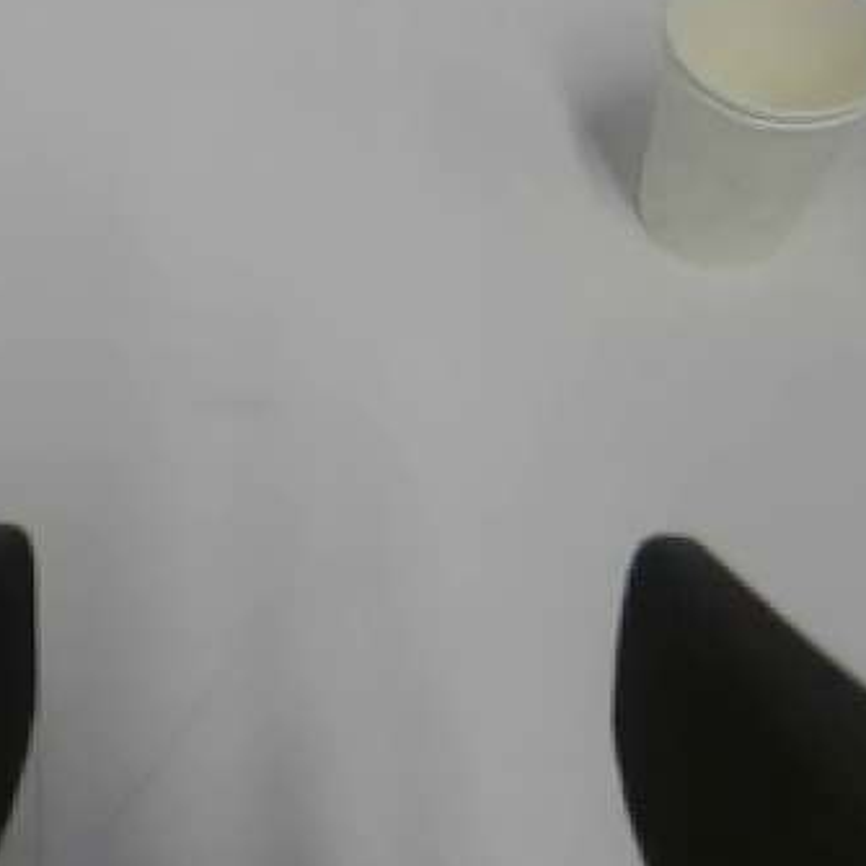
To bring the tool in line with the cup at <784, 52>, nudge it right.
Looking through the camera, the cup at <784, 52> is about 42.1 cm away.
